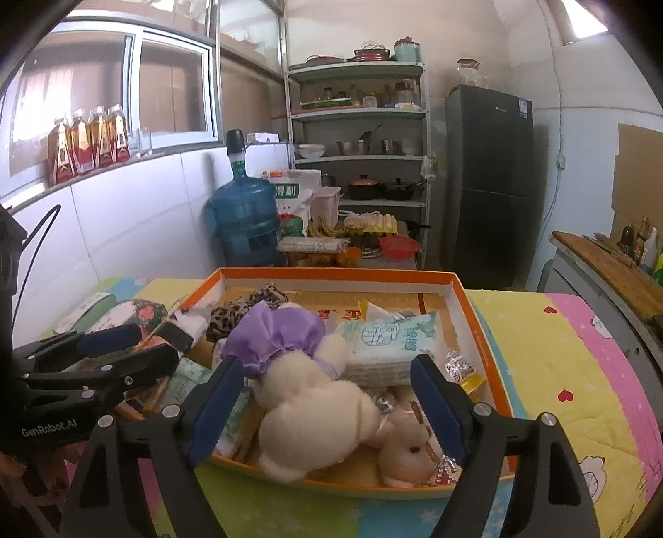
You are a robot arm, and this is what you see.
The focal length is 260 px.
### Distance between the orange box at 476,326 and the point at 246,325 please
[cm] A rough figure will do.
About 18 cm.

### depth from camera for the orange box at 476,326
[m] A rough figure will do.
About 0.19 m.

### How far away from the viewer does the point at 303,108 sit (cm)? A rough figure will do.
About 150 cm.

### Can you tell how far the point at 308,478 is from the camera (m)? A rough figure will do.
About 0.12 m.

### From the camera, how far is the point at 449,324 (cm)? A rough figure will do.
About 24 cm.

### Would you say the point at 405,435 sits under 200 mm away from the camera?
Yes.

